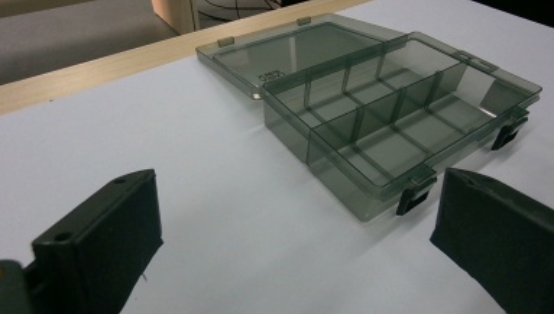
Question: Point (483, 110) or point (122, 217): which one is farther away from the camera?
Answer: point (483, 110)

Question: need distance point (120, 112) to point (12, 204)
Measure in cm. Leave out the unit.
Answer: 11.4

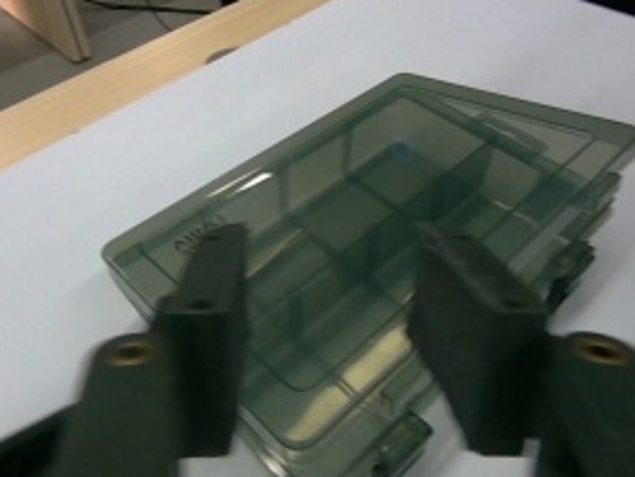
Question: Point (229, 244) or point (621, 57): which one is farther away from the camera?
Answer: point (621, 57)

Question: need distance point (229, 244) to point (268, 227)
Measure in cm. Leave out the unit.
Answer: 18.8

